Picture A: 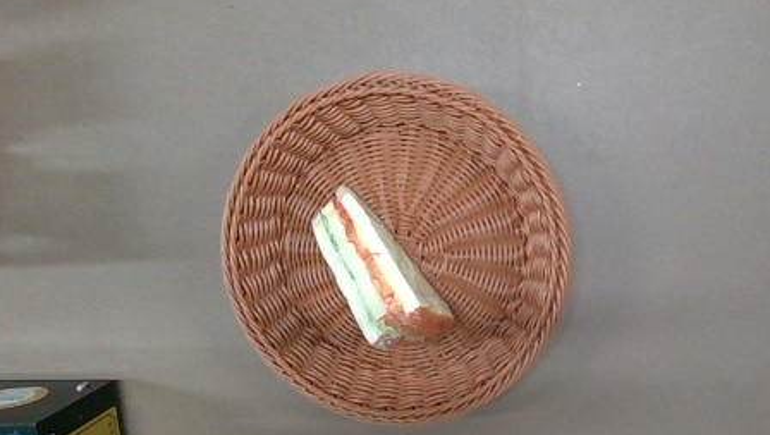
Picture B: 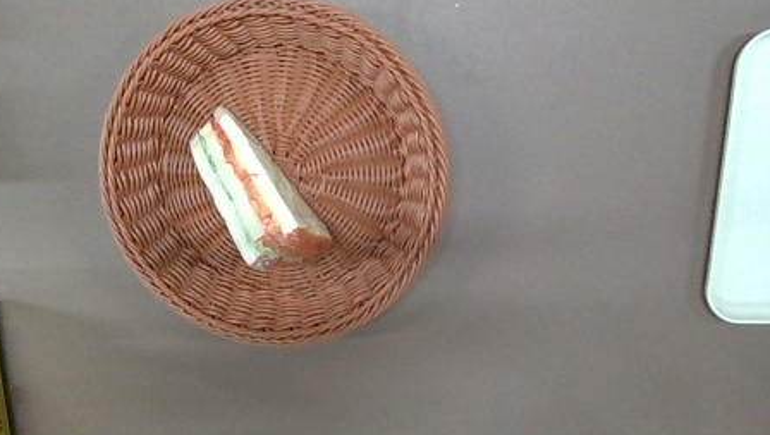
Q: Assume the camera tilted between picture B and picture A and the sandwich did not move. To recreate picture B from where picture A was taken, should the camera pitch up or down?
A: down
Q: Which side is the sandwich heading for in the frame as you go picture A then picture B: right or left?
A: left
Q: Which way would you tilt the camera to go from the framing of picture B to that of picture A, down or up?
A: up
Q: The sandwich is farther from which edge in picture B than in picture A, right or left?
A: right
